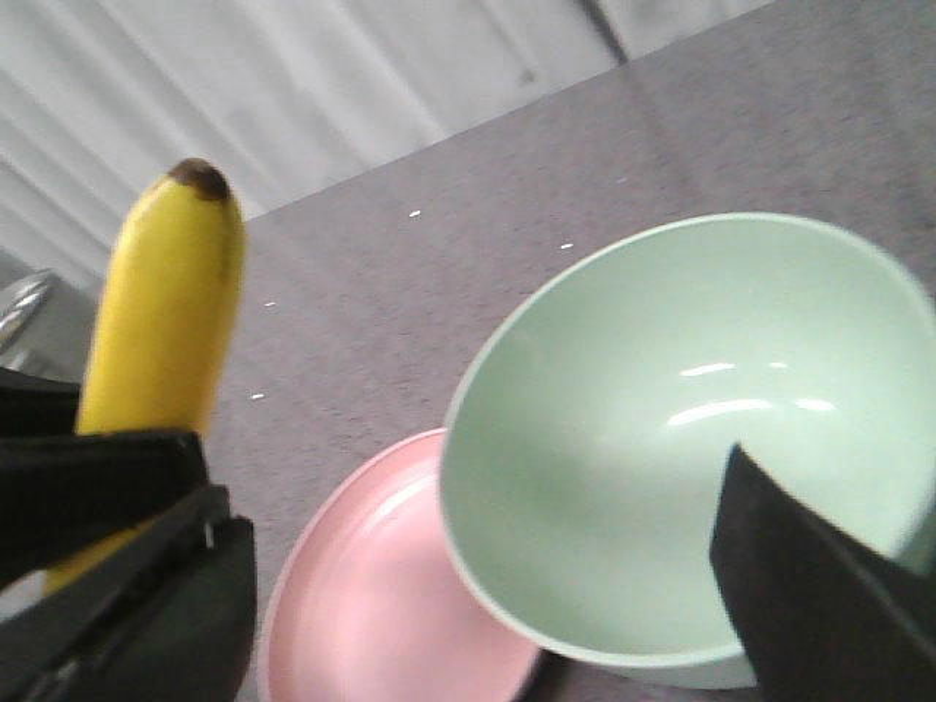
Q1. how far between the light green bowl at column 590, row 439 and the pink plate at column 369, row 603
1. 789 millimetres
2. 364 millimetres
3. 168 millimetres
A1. 3

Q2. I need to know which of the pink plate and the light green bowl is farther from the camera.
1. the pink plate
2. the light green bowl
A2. 1

